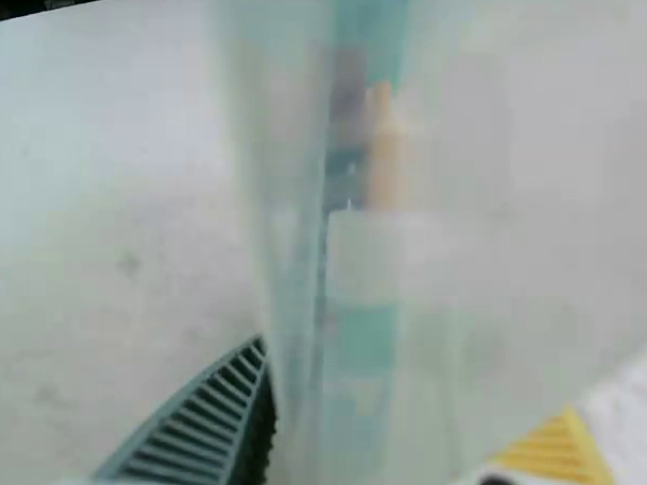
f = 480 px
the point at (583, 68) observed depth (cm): 29
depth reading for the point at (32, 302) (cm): 23
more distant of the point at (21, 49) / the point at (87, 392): point at (21, 49)
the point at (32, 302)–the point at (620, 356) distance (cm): 25
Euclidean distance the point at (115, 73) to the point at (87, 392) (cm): 22
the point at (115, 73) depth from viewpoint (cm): 33
